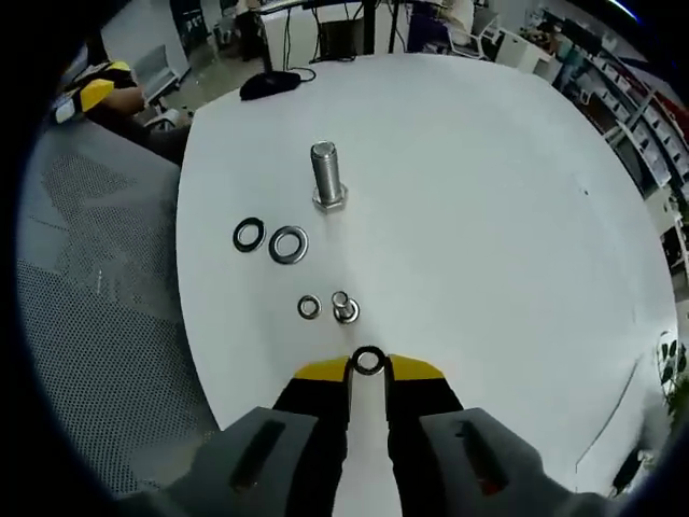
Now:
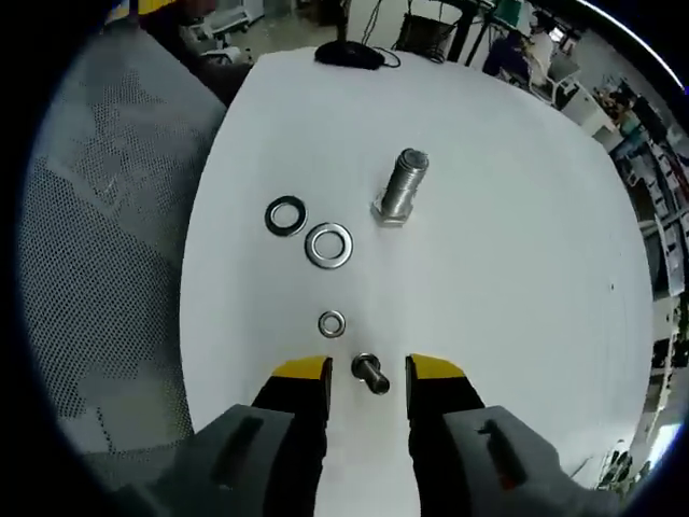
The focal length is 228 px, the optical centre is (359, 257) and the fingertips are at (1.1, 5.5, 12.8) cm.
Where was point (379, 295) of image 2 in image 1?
[341, 269]
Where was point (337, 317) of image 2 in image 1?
[313, 300]
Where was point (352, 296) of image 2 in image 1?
[318, 278]
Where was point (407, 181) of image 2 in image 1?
[327, 168]
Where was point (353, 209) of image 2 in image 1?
[299, 209]
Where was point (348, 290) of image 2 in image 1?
[313, 273]
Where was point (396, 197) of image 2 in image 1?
[327, 185]
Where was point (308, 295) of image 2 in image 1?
[283, 290]
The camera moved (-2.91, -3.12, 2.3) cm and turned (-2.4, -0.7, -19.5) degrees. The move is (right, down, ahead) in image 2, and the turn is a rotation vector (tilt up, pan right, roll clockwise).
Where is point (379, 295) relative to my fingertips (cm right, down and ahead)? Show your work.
Same point in image 1: (341, 269)
Lens distortion: small
Corrected for the turn = (341, 269) rotated by (2.4, 0.7, 19.5) degrees = (342, 253)
Shift in y = 253 - 295 = -42 px
Pixels from centre = 253 - 257 = -4 px
Depth = (focal length · move down - pixels from centre · move ahead) / shift = (228 · (-3.12) - (-4) · 2.3) / (-42) = (-711.36 - (-9.2)) / (-42) = -702.16 / (-42) = 16.7 cm
Right of the camera = (x - centre x) · depth / focal length = (379 - 359) · 16.7 / 228 = 1.5 cm
Down from the camera = (y - centre y) · depth / focal length = (295 - 257) · 16.7 / 228 = 2.8 cm
Offset = (right, down, depth) - fingertips = (1.5, 2.8, 16.7) - (1.1, 5.5, 12.8) = (0.4, -2.7, 3.9) cm
Would the fingertips close on that exact spot? no
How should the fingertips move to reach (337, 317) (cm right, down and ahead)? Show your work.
Same point in image 1: (313, 300)
Lens distortion: small
Corrected for the turn = (313, 300) rotated by (2.4, 0.7, 19.5) degrees = (306, 273)
Shift in y = 273 - 317 = -44 px
Pixels from centre = 273 - 257 = 16 px
Depth = (focal length · move down - pixels from centre · move ahead) / shift = (228 · (-3.12) - 16 · 2.3) / (-44) = (-711.36 - 36.8) / (-44) = -748.16 / (-44) = 17.0 cm
Right of the camera = (x - centre x) · depth / focal length = (337 - 359) · 17.0 / 228 = -1.6 cm
Down from the camera = (y - centre y) · depth / focal length = (317 - 257) · 17.0 / 228 = 4.5 cm
Offset = (right, down, depth) - fingertips = (-1.6, 4.5, 17.0) - (1.1, 5.5, 12.8) = (-2.7, -1.0, 4.2) cm
Would the fingertips close on that exact spot? no
